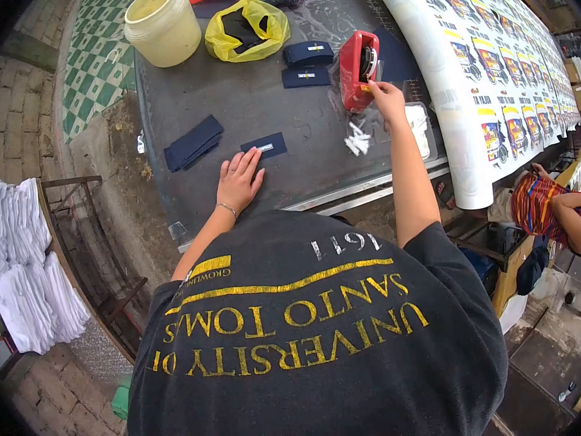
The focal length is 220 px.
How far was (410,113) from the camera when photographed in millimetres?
495

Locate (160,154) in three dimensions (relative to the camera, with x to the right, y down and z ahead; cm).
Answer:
(-33.3, -15.9, 48.2)

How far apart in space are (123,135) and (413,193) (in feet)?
5.320

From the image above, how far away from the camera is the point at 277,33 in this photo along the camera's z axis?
374 mm

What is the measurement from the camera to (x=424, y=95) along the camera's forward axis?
517 mm

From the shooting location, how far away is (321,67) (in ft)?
1.572

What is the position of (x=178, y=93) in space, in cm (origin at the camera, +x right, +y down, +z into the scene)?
(-29.1, -31.5, 45.4)

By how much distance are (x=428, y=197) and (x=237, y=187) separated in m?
0.385

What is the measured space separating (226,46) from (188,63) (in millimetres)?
146

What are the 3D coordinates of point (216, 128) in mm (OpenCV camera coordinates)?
(-178, -211, 481)

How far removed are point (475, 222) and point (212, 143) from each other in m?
1.999

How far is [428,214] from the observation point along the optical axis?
0.315 meters

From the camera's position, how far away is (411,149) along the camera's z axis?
1.109 feet

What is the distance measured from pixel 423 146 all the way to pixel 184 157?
639 millimetres

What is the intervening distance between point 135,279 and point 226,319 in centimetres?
144.8

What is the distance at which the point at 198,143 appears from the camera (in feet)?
1.586

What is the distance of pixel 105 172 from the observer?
111.7cm

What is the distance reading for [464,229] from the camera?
1.363 m
